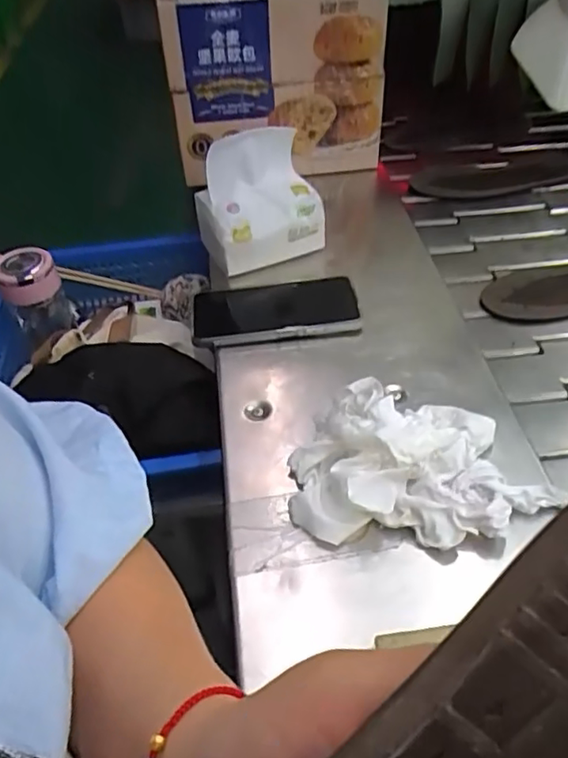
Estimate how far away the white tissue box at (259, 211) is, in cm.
64.5
